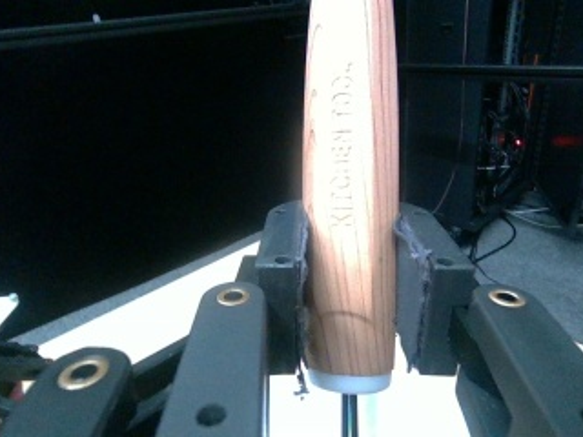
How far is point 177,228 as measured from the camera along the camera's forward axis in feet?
4.450

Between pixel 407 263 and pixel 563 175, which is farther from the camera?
pixel 563 175

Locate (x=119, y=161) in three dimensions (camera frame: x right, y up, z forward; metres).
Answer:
(-0.505, 0.169, 1.184)

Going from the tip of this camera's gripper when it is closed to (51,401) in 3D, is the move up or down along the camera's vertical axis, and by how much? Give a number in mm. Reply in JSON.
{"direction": "down", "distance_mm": 17}

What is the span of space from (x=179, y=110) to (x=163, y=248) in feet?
1.500

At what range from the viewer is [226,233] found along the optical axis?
4.850 ft

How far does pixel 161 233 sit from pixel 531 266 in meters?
1.410

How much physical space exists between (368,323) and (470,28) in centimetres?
157.4

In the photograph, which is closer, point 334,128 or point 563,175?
point 334,128

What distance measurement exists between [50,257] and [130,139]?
40.8cm

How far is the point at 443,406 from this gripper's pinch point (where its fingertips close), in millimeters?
330

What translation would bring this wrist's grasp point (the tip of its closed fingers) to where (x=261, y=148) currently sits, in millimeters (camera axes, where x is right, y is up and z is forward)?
(-122, 264, 1351)

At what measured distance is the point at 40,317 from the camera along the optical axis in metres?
1.188

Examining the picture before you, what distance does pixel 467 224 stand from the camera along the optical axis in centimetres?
170.5

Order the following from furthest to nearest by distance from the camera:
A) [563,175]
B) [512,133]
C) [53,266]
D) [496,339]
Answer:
[512,133]
[563,175]
[53,266]
[496,339]

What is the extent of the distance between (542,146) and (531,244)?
551 mm

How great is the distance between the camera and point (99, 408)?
0.168 ft

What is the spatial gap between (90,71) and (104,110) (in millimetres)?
103

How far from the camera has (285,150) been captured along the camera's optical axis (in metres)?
1.527

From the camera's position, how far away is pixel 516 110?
1.815 meters

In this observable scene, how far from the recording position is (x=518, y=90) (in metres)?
1.770

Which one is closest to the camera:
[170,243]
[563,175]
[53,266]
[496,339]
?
[496,339]

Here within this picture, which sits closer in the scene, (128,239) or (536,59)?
(128,239)

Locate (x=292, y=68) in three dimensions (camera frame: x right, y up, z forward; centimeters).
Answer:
(0.5, 54.7, 143.9)

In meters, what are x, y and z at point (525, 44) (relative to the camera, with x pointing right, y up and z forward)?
(1.041, 0.774, 1.705)

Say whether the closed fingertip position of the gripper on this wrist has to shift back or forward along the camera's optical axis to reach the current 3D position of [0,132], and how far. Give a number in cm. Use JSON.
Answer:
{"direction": "forward", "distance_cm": 88.9}

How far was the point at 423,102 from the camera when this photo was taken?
5.265 ft
